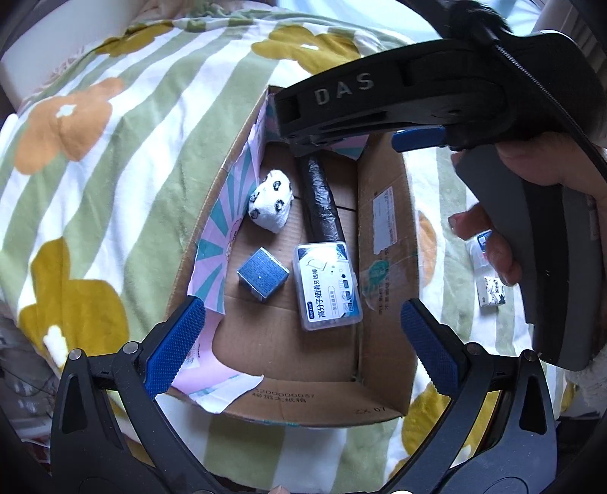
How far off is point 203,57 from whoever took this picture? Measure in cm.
34.6
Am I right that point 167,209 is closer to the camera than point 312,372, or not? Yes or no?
No.
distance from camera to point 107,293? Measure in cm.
19.7
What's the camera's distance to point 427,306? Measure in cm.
27.5
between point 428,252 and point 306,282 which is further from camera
point 428,252
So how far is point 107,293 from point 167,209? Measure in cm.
13.1
